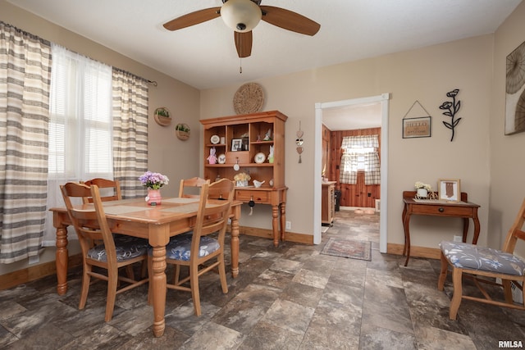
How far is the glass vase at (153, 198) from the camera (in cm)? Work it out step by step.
Endpoints: (153, 189), (153, 205)
Real size ≈ 14.5 cm
Size in the image = 205 − 189 = 16 px
Focal length ≈ 240 px
Depth = focal length × real size / size in the image = 240 × 14.5 / 16 = 217.5 cm
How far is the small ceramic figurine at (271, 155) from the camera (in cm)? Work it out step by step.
Endpoints: (271, 144), (270, 163)
Real size ≈ 27.2 cm
Size in the image = √((271 − 270)² + (163 − 144)²) = 19 px
Depth = focal length × real size / size in the image = 240 × 27.2 / 19 = 343.6 cm
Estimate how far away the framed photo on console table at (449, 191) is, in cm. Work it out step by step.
Endpoints: (437, 190), (460, 190)
Real size ≈ 25.0 cm
Size in the image = 460 − 437 = 23 px
Depth = focal length × real size / size in the image = 240 × 25.0 / 23 = 260.9 cm
